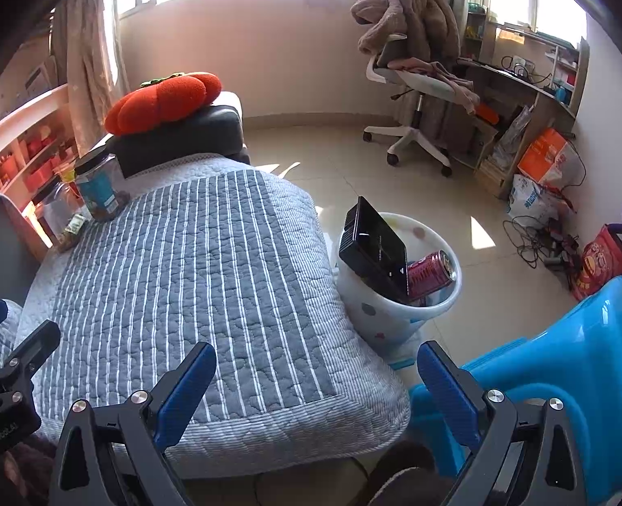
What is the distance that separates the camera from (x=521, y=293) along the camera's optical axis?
671mm

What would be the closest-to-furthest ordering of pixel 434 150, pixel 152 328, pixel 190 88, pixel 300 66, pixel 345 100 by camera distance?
pixel 152 328 → pixel 190 88 → pixel 434 150 → pixel 300 66 → pixel 345 100

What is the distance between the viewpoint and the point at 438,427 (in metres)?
0.324

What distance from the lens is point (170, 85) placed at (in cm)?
45.8

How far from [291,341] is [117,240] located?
0.409m

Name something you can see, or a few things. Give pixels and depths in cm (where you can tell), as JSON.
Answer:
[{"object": "black box", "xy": [375, 248], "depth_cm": 29.6}, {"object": "white polka-dot trash bin", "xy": [381, 317]}, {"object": "office chair", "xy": [434, 86], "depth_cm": 83.8}, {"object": "blue plastic chair", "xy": [560, 370]}, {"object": "red can", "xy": [432, 272], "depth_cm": 30.8}]

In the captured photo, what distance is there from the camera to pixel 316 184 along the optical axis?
1025 millimetres

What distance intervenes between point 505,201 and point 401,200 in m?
0.762

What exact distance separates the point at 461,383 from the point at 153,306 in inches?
14.42

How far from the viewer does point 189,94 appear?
19.40 inches

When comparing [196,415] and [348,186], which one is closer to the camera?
[196,415]

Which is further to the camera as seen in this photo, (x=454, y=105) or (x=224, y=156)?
(x=454, y=105)

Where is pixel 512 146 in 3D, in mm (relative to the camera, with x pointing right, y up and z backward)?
(1056, 596, -916)

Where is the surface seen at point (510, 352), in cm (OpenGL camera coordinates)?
(28.2, -13.4, -24.8)

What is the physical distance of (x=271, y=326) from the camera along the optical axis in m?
0.291

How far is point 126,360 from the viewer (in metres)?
0.242

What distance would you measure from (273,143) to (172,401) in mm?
1442

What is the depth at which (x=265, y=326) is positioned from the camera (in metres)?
0.291
